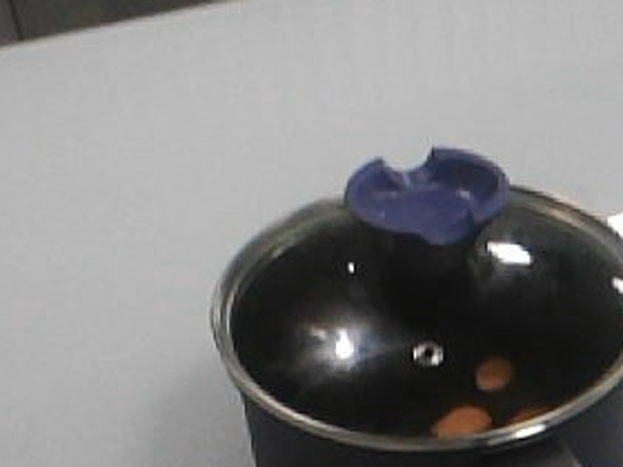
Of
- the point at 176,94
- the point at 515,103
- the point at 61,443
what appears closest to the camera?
the point at 61,443

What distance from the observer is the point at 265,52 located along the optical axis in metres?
0.859

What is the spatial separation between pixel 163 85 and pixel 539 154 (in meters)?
0.292

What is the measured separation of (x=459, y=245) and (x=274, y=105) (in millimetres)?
408

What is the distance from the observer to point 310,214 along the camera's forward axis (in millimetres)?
486

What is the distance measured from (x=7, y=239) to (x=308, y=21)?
0.343m

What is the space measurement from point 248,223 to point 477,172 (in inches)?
10.33

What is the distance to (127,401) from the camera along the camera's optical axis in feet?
1.753

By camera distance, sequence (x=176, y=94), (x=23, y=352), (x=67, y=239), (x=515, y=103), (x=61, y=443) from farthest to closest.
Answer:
(x=176, y=94) > (x=515, y=103) > (x=67, y=239) > (x=23, y=352) > (x=61, y=443)

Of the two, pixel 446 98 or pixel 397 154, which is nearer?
pixel 397 154

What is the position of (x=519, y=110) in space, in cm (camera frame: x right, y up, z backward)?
(14.2, 8.4, -74.7)

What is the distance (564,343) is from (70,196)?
39.7 centimetres

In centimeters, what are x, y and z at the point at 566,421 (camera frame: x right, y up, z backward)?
(8.7, -6.4, -36.7)

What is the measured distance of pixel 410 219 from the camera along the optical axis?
0.397m

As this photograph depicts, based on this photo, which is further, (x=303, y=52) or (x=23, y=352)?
(x=303, y=52)

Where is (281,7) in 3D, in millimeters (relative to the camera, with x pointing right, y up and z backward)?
(-24, 187, -934)

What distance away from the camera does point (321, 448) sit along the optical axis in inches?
14.88

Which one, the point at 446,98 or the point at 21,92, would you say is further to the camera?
the point at 21,92

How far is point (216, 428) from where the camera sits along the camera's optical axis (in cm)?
51.0

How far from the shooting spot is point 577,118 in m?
0.727

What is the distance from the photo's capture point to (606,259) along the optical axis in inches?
17.11

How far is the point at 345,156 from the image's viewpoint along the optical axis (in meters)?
0.715

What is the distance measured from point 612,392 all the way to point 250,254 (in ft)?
0.546
